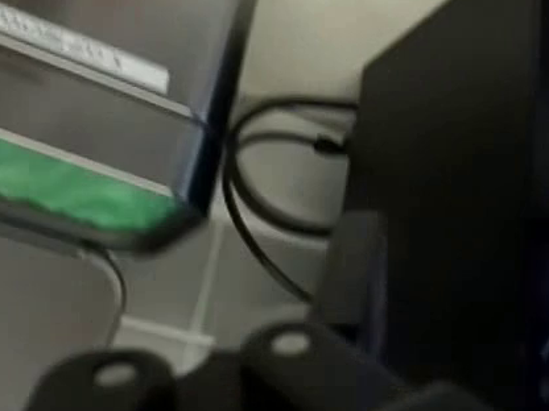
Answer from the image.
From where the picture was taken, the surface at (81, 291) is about 70.3 cm away.
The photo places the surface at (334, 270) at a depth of 13.8 cm.
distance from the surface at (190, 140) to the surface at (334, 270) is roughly 46.1 cm
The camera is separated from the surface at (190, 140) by 59.3 cm.
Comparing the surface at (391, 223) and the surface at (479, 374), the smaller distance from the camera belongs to the surface at (479, 374).
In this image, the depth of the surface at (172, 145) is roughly 58.8 cm.
